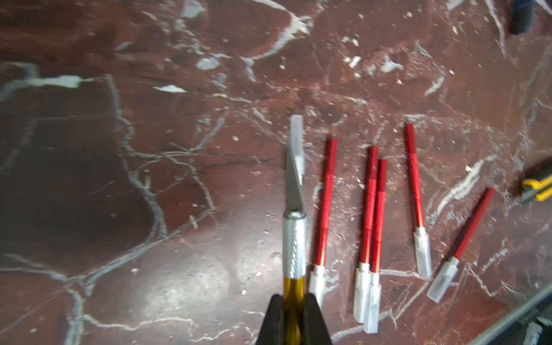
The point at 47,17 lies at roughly 12.8 centimeters from the camera.
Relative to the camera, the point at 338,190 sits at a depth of 19.3 centimeters.
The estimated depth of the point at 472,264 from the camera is 26.0 centimeters.
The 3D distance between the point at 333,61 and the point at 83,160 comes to 17.7 centimeters.
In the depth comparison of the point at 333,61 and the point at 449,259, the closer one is the point at 333,61.
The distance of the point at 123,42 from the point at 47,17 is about 3.3 centimeters.
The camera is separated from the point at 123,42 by 13.9 centimeters.
